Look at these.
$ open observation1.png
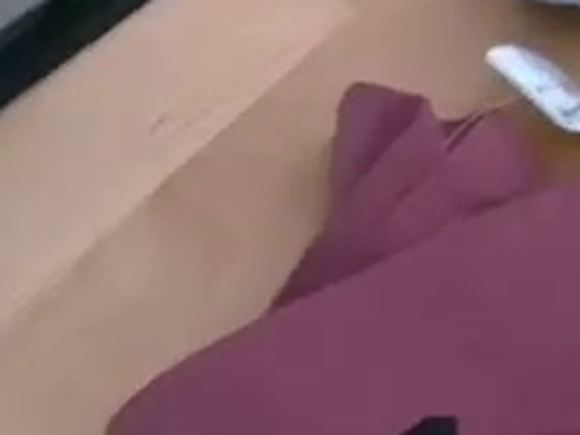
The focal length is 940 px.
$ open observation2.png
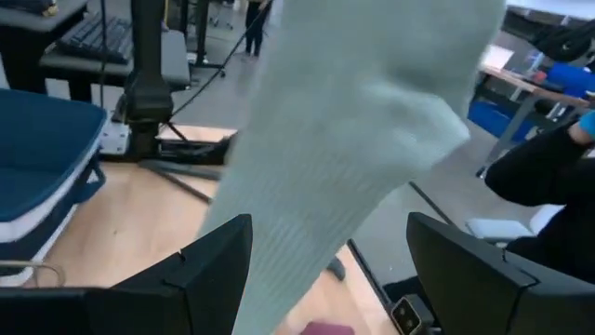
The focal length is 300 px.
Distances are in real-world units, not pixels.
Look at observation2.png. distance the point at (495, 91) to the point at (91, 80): 390.4 cm
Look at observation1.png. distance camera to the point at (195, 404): 19.5 cm
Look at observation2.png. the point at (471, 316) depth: 7.3 cm
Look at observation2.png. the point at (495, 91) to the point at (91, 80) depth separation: 263.5 cm
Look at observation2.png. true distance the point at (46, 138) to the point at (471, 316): 62.0 cm
